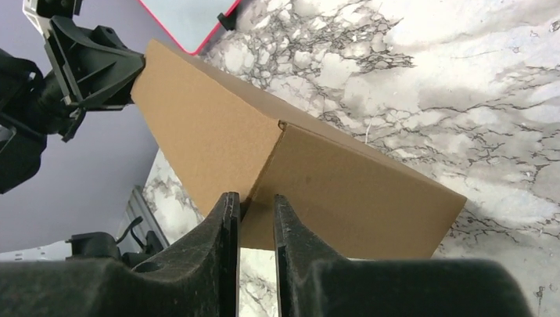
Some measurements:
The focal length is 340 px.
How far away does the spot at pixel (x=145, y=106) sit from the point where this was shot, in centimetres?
29.3 cm

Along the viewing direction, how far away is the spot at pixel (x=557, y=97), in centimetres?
21.2 cm

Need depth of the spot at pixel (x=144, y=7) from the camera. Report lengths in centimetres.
71.0 cm

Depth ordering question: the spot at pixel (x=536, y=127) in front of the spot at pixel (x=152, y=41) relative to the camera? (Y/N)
Y

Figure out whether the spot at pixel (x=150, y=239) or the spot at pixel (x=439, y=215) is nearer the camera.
the spot at pixel (x=439, y=215)

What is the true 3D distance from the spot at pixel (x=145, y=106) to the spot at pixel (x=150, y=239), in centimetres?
42.1 cm

